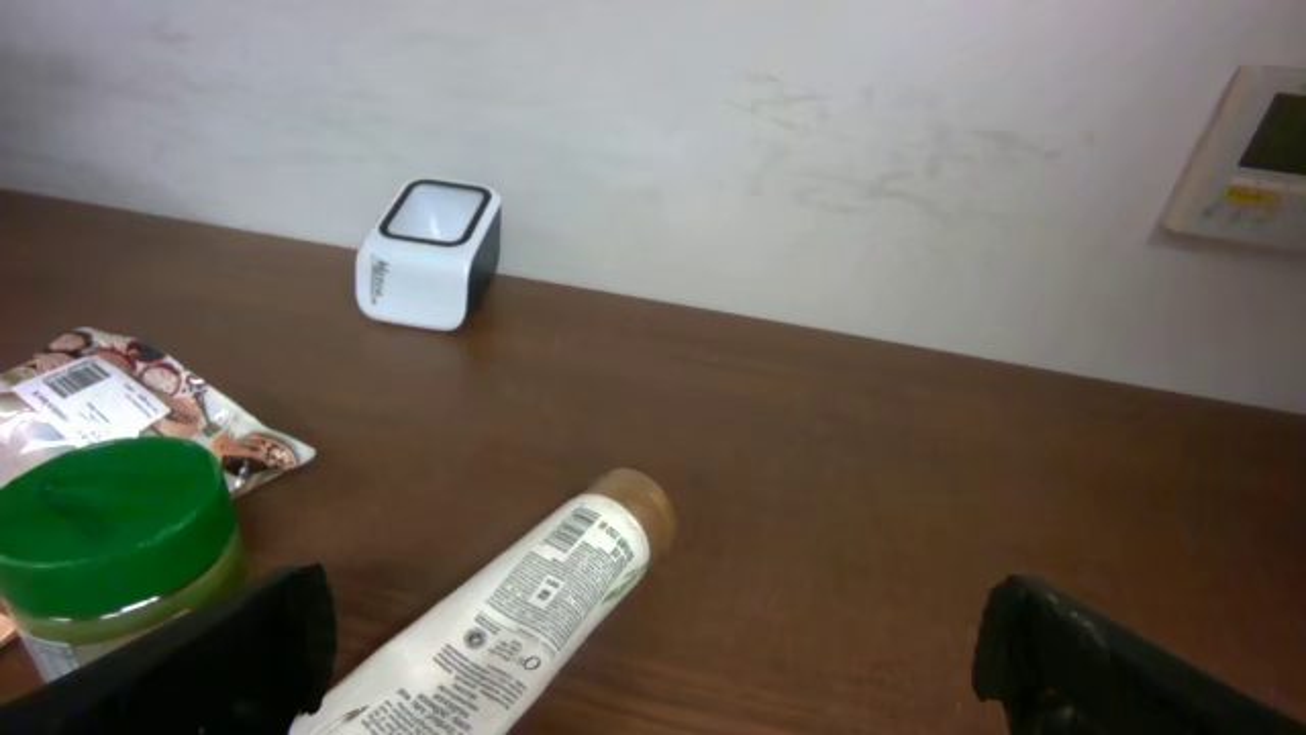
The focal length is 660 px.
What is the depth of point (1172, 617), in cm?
34.8
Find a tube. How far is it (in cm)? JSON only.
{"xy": [460, 672], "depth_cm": 23.3}
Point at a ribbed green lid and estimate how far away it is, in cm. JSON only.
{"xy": [119, 513], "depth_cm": 21.7}
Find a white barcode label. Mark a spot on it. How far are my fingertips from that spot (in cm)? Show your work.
Where the fingertips would meet: pixel (645, 608), depth ~ 9.5 cm
White barcode label: pixel (88, 399), depth ~ 33.1 cm
Forward = object depth - fingertip depth = 33.1 - 9.5 = 23.6 cm
Right of the fingertips ~ -28.2 cm
Down from the fingertips ~ -1.8 cm
Distance = sqrt(forward**2 + right**2 + down**2) = sqrt(23.6**2 + (-28.2)**2 + (-1.8)**2) = 36.8 cm
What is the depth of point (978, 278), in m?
0.58
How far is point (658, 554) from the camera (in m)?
0.31
